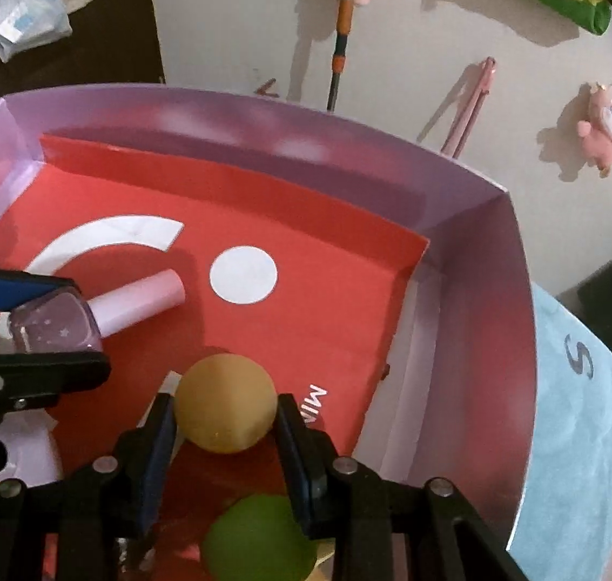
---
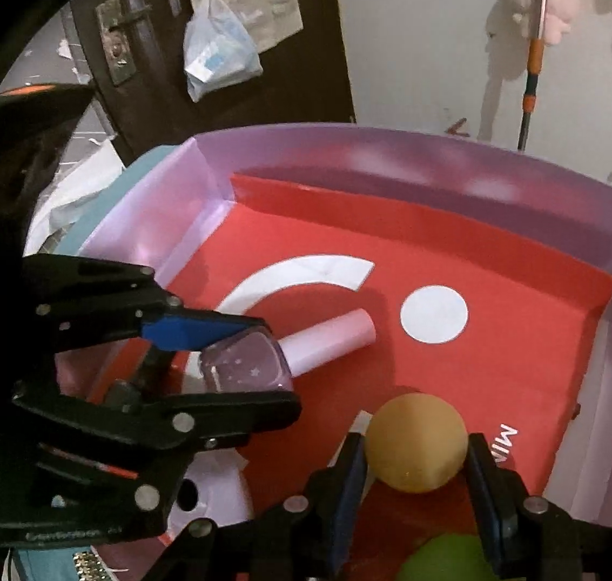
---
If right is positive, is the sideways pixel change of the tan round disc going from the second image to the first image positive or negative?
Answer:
negative
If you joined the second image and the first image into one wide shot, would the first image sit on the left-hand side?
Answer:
no
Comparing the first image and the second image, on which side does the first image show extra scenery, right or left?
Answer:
right
